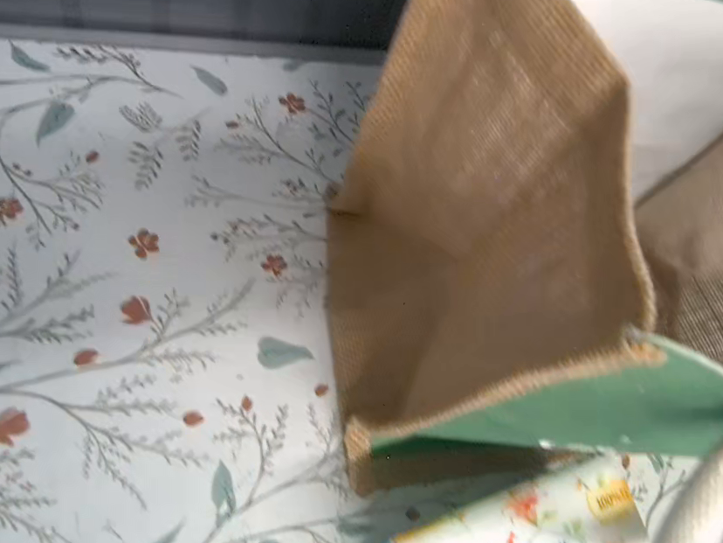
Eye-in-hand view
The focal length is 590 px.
Does point (x=624, y=511) lie beyond 70 centimeters of the camera?
No
What's the difference between how far point (x=297, y=393) is and how far point (x=563, y=286) is from the camera in cm?
Estimated 15.0 centimeters.
Identify the one closer to the camera: point (x=10, y=388) or point (x=59, y=42).
Point (x=10, y=388), it seems.
Given 80 centimeters, is point (x=134, y=268) nearer the camera than that?
Yes
Can you tell how far point (x=336, y=428) is from the camera in cm?
That's 34.1 centimeters.
